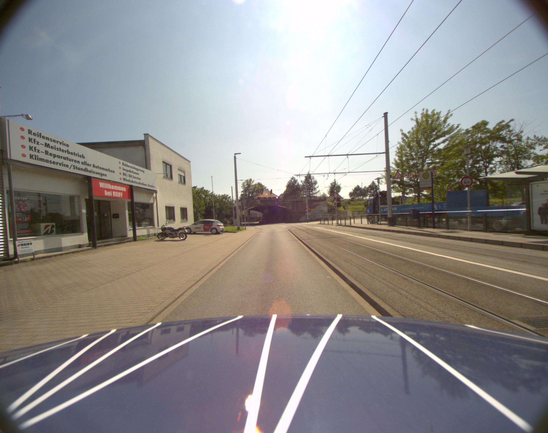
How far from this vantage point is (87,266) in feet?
23.5

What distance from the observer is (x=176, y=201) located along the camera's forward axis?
20.2 metres

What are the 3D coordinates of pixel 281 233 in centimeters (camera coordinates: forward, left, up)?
(1938, -68, -147)

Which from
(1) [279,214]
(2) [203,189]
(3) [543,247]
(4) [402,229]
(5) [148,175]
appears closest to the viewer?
(3) [543,247]

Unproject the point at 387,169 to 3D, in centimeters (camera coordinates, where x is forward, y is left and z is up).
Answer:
(1643, -958, 421)

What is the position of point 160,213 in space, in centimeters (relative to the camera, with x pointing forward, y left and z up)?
(1720, 1024, 42)

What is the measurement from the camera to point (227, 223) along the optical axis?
149 ft

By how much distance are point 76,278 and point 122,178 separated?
9.10 metres

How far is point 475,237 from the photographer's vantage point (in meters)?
8.18

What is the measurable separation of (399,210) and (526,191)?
968 centimetres

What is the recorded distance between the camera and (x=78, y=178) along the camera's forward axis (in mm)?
9800

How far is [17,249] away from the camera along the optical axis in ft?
23.6

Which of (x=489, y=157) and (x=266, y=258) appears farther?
(x=489, y=157)

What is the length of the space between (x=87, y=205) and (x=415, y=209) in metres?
22.9

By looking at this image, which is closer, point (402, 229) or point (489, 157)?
point (402, 229)

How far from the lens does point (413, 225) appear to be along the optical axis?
1597cm

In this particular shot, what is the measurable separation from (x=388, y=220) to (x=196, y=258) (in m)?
15.6

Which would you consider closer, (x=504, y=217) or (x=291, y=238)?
(x=504, y=217)

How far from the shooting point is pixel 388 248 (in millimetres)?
7859

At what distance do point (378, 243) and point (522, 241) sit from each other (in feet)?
14.6

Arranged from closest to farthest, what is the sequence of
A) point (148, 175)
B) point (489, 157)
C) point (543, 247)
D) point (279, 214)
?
point (543, 247) < point (148, 175) < point (489, 157) < point (279, 214)

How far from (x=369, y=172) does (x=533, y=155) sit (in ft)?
149

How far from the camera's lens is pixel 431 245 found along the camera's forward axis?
7969 millimetres
